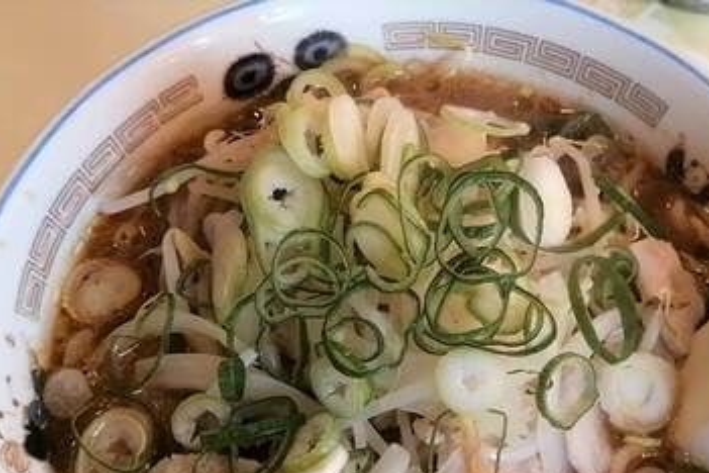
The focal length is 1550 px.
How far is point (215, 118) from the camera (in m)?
0.395
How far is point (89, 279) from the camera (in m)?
0.375
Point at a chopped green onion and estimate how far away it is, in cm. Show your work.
Position in the image: (609, 298)
Edges: (588, 255), (623, 358)
Size in the image = sqrt((623 - 588)**2 + (358 - 255)**2) = 109 px
Physical size ~ 2.5 cm
Distance from the camera = focal length * physical size / size in the image = 1550 * 2.5 / 109 = 35.6 cm
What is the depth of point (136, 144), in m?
0.383
